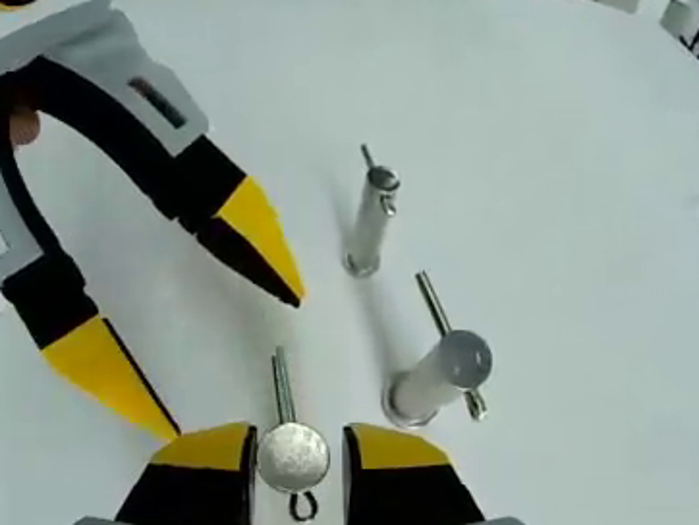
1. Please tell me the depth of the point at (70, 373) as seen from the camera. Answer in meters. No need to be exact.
0.09m
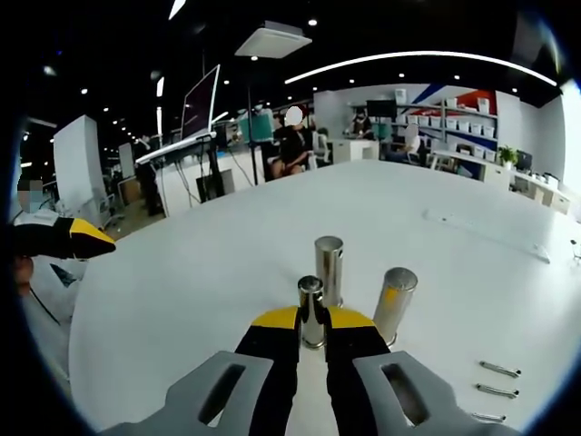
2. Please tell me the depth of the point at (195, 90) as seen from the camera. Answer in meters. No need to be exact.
0.55m
